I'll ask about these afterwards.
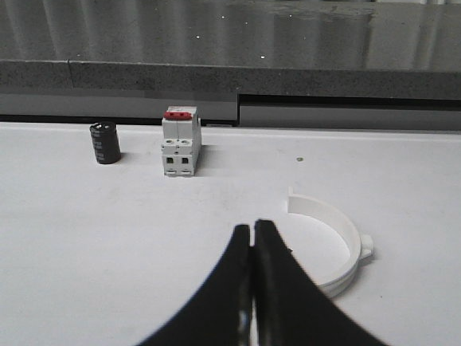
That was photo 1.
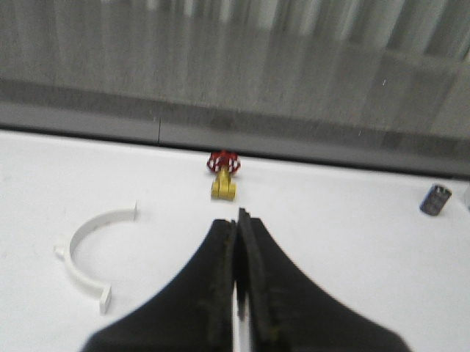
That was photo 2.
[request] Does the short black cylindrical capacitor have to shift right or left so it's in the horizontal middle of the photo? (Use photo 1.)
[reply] right
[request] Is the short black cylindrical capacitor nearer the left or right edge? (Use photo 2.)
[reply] right
